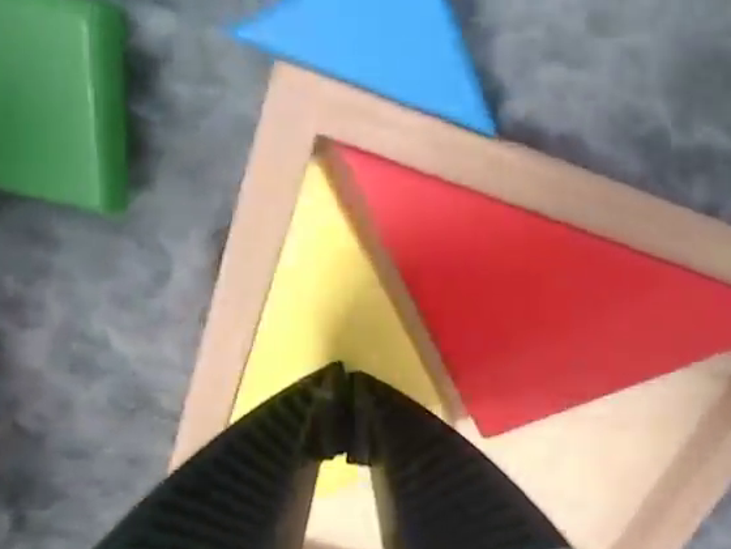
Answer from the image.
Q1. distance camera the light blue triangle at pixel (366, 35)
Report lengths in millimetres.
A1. Roughly 104 millimetres

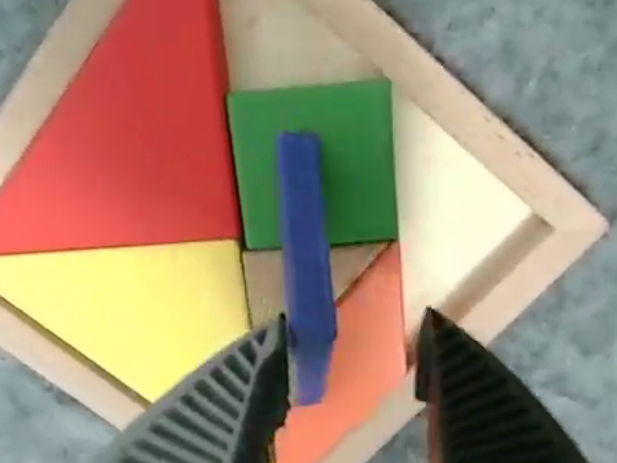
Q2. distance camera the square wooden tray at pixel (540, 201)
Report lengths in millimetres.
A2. Roughly 135 millimetres

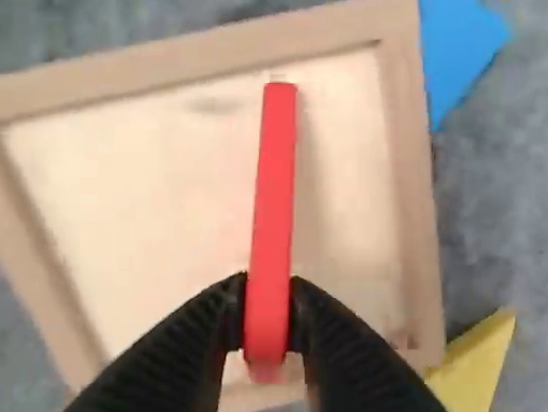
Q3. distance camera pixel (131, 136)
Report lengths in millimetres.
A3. Roughly 133 millimetres

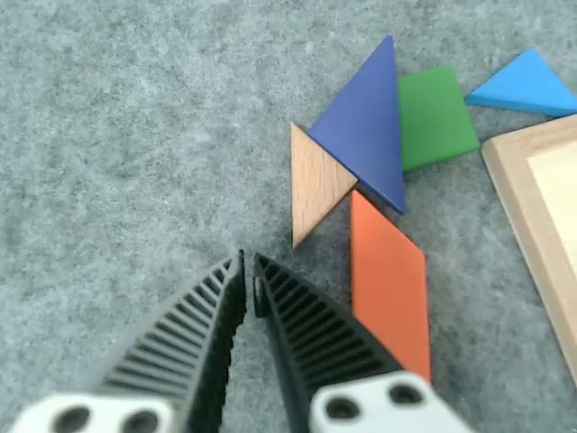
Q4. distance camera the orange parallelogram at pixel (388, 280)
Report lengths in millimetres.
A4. Roughly 127 millimetres

